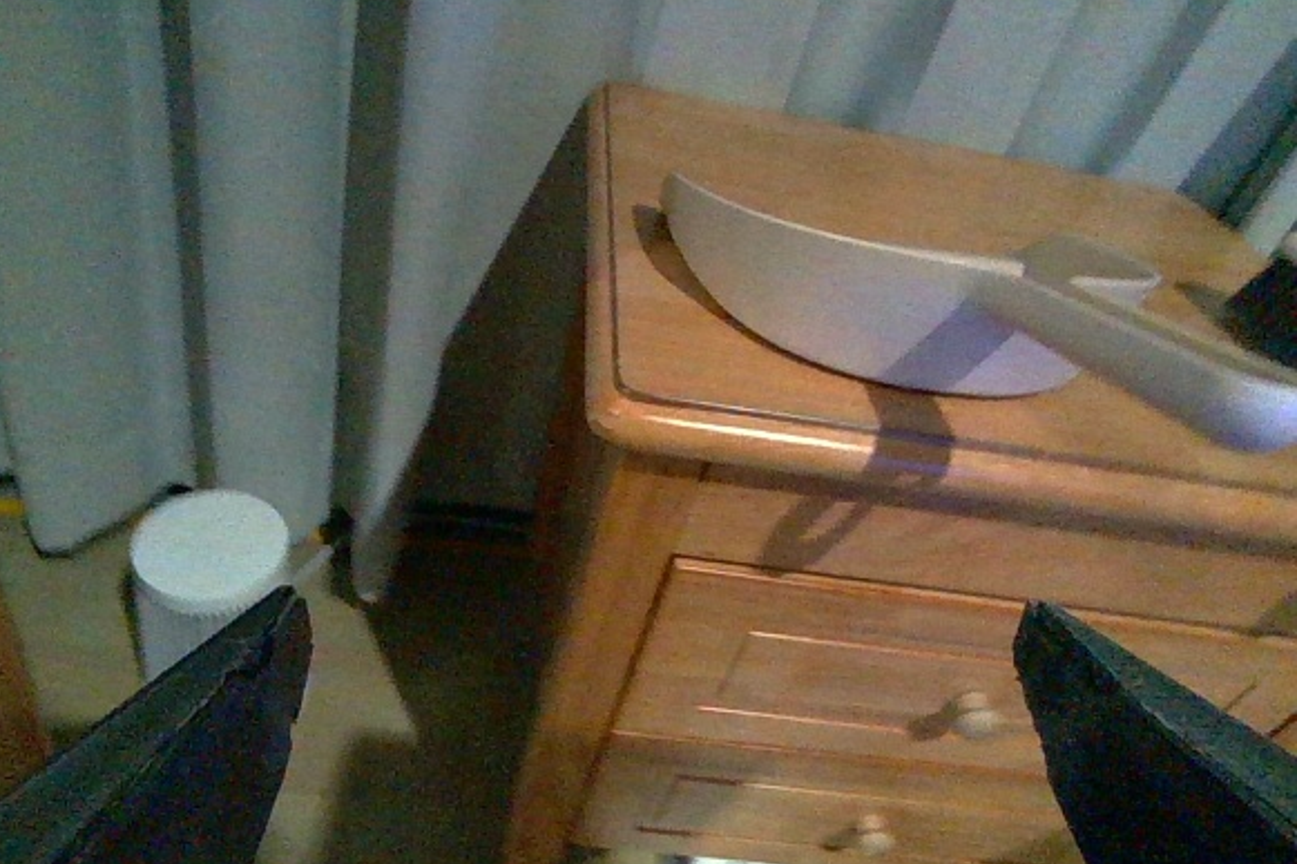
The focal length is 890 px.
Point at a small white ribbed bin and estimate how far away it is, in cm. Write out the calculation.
Pixel: (213, 550)
Edges: (137, 607), (269, 507)
Span in the image = sqrt((269 - 137)**2 + (607 - 507)**2) = 166 px
Real span ~ 12.3 cm
Depth = focal length * real span / span in the image = 890 * 12.3 / 166 = 65.9 cm
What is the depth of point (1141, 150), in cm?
69.0
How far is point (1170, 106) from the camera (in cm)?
66.6
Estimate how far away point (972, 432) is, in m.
0.377
